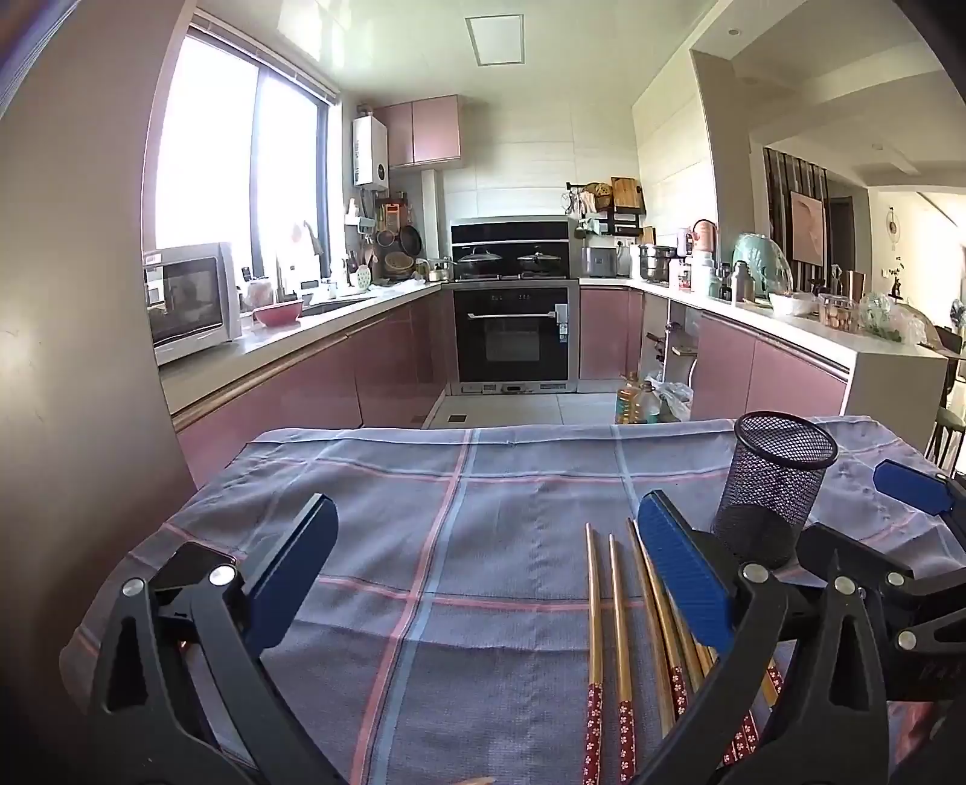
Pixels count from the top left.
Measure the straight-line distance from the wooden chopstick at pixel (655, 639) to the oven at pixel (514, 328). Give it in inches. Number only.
90.7
